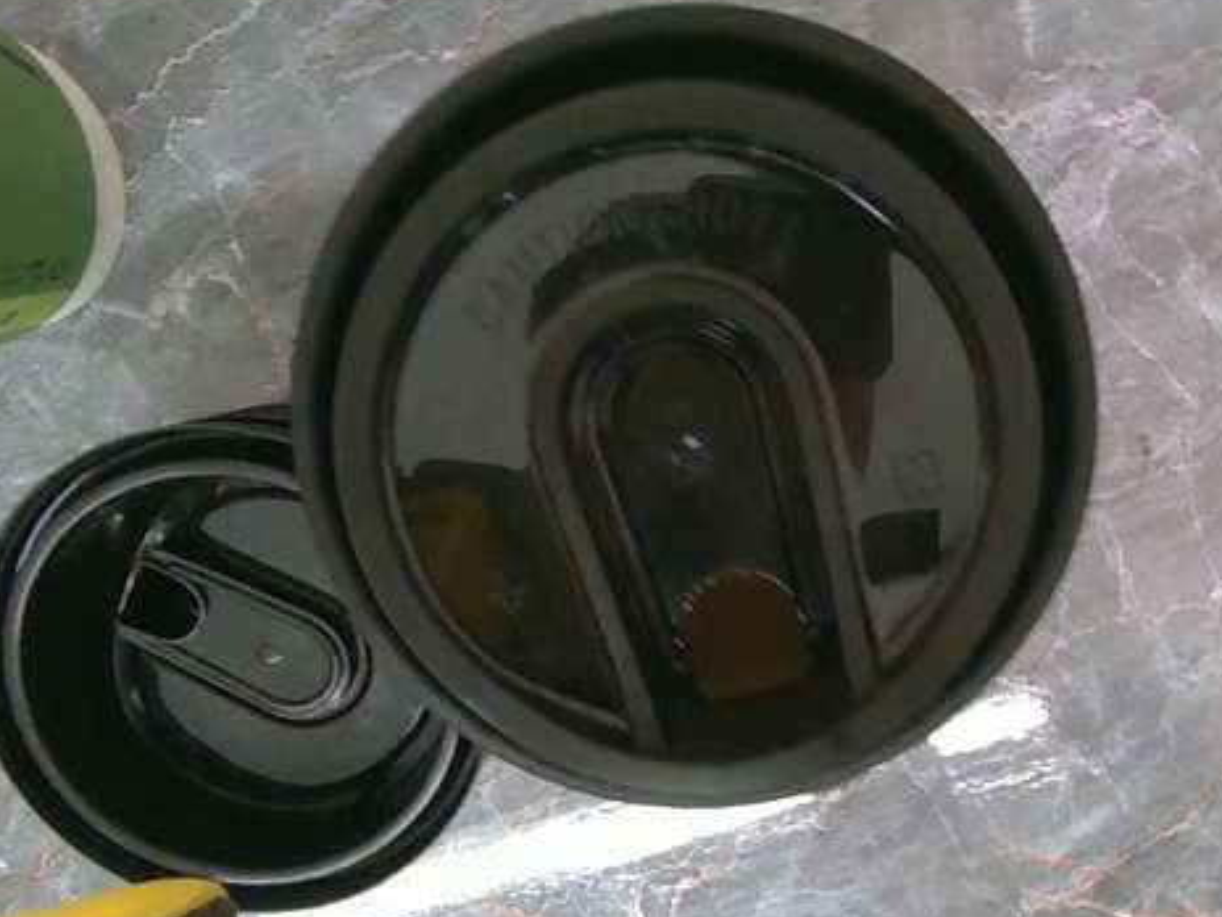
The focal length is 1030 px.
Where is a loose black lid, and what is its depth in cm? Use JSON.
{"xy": [212, 696], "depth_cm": 19.9}
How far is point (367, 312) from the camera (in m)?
0.10
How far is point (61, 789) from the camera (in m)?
0.18
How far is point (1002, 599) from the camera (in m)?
0.11
